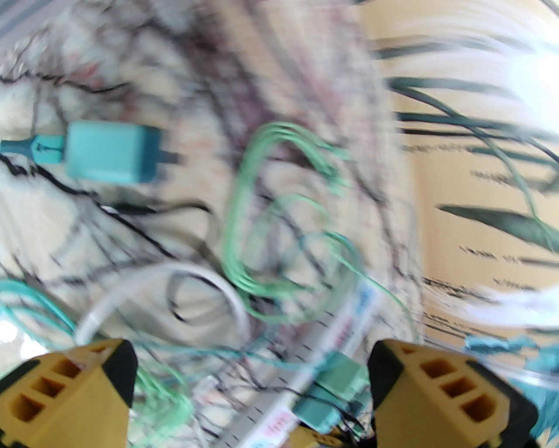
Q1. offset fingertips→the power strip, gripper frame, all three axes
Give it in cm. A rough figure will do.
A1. 2 centimetres right, 21 centimetres down and 5 centimetres forward

